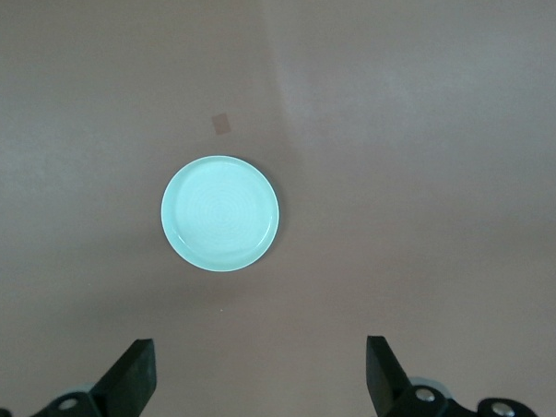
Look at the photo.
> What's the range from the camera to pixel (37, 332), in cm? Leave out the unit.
60.6
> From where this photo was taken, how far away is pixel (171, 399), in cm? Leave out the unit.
62.4
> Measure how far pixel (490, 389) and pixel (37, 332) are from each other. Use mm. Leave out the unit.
793
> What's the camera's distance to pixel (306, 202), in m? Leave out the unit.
0.575
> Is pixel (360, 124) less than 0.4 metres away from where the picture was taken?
No.
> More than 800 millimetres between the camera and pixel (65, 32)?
No.
